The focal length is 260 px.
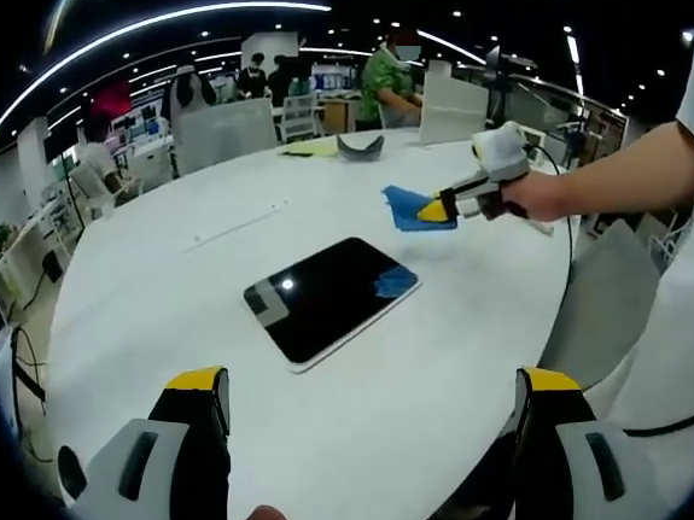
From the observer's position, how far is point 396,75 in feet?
4.117

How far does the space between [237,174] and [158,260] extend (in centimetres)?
47.6

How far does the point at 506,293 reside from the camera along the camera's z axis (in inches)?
14.10

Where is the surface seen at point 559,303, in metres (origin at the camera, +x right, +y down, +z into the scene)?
(0.371, 0.078, 0.331)

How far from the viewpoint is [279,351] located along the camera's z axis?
0.948ft

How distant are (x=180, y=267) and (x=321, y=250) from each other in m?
0.282

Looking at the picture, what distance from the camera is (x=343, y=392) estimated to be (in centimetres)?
25.4

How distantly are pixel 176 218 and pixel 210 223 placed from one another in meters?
0.143

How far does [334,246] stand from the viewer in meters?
0.451

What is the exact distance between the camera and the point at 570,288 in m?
0.371

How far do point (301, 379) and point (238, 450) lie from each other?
0.375 feet

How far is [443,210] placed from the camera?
0.346 metres

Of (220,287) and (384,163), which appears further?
(384,163)

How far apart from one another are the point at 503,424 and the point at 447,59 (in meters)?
6.979

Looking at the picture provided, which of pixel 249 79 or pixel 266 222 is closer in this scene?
pixel 266 222

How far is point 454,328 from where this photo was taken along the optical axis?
0.315 metres

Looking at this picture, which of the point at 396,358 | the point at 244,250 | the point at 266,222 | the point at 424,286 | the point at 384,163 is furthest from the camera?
the point at 384,163

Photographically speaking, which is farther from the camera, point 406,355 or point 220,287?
point 220,287

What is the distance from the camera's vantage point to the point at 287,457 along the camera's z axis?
19.3 cm

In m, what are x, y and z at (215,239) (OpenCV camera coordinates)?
(-0.278, -0.043, 0.489)

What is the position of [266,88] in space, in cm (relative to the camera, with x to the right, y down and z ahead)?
(-142.2, -287.3, 346.5)

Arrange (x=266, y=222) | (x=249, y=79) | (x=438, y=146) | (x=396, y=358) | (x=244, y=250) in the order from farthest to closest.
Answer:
1. (x=249, y=79)
2. (x=438, y=146)
3. (x=266, y=222)
4. (x=244, y=250)
5. (x=396, y=358)

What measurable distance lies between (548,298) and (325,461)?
42.3 centimetres
